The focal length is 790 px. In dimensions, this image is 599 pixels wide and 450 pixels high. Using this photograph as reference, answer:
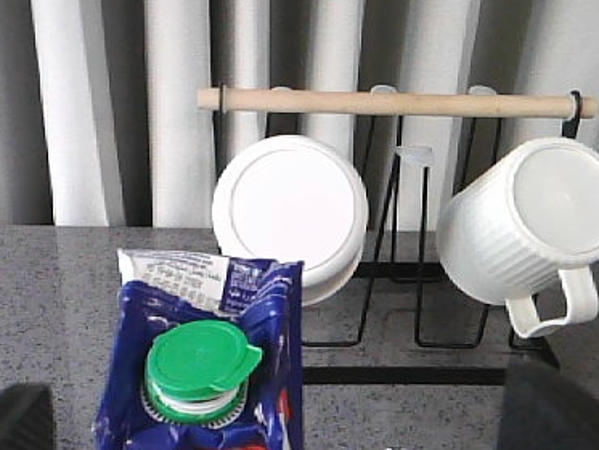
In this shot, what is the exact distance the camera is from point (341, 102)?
480mm

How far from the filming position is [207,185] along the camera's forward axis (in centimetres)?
65.4

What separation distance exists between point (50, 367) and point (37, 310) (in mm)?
66

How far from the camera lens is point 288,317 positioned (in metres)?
0.253

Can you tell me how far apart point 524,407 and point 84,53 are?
0.542 m

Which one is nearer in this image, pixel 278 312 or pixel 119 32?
pixel 278 312

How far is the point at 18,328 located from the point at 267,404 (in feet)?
1.210

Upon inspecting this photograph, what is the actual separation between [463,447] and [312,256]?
0.154 metres

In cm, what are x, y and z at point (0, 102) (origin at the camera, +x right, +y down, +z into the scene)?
(-23.7, -9.7, 62.6)

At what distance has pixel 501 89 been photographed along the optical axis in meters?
0.675

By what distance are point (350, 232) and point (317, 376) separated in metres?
0.131

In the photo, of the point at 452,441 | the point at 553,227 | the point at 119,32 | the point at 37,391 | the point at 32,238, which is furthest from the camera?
the point at 32,238

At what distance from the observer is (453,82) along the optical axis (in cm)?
61.4

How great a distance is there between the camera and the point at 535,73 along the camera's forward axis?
0.647m

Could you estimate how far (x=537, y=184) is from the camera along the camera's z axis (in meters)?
0.432

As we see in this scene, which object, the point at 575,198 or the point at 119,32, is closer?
the point at 575,198

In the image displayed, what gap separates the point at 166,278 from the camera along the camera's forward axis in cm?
25.7

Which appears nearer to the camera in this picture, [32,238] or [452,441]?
[452,441]

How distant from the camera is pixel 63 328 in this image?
0.548 m

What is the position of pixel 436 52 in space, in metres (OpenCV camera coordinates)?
(0.105, -0.133, 0.605)

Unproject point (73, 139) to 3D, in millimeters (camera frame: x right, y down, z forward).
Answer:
(-179, -68, 624)

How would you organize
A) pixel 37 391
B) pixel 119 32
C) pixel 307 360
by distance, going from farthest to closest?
pixel 119 32, pixel 307 360, pixel 37 391

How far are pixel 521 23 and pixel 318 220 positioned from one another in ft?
1.059
